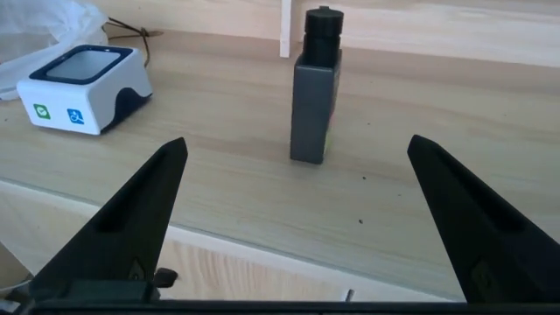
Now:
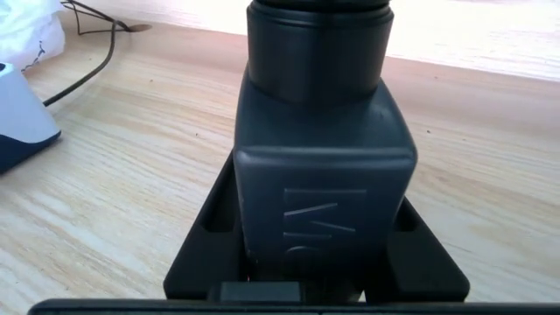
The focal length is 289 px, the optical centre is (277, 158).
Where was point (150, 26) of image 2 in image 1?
[161, 32]
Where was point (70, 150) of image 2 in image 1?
[162, 102]
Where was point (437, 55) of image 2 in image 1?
[371, 44]
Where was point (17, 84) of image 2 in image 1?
[138, 60]
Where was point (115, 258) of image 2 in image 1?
[223, 137]
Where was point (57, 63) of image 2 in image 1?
hidden
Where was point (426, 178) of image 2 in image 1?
[367, 100]
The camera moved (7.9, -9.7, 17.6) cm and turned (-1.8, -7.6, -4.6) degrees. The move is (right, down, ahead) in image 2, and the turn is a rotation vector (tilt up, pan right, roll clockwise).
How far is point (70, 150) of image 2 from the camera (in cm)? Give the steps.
In image 1: (162, 102)
Lens distortion: small
Corrected for the turn = (162, 102) rotated by (1.8, 7.6, 4.6) degrees = (209, 88)
Disparity in x = 209 - 70 = 139 px
Pixels from centre = 209 - 277 = -68 px
Depth = (focal length × move right - pixels from centre × move ahead) / disparity = (289 × 7.9 - (-68) × 17.6) / 139 = (2283.1 - (-1196.8)) / 139 = 3479.9 / 139 = 25.0 cm
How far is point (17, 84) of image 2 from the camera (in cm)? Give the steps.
In image 1: (138, 60)
Lens distortion: small
Corrected for the turn = (138, 60) rotated by (1.8, 7.6, 4.6) degrees = (189, 46)
Disparity in x = 189 - 17 = 172 px
Pixels from centre = 189 - 277 = -88 px
Depth = (focal length × move right - pixels from centre × move ahead) / disparity = (289 × 7.9 - (-88) × 17.6) / 172 = (2283.1 - (-1548.8)) / 172 = 3831.9 / 172 = 22.3 cm
